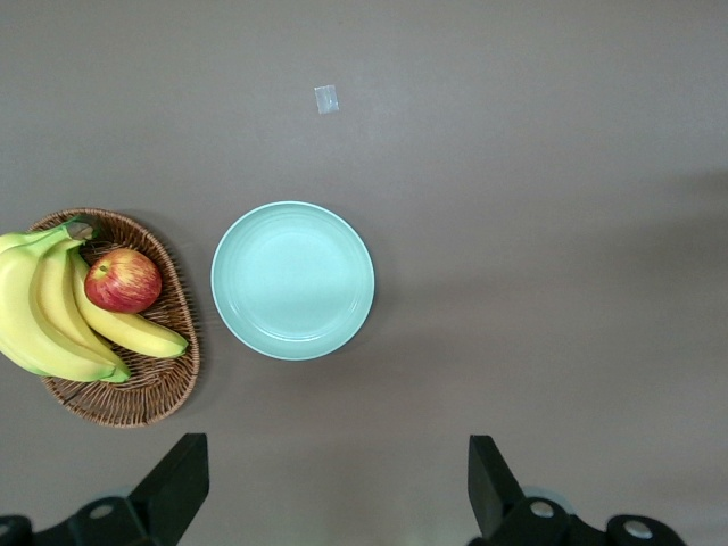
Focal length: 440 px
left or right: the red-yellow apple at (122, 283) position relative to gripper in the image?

left

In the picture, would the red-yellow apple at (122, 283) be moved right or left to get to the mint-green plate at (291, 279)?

right

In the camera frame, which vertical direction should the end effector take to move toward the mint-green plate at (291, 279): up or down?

up

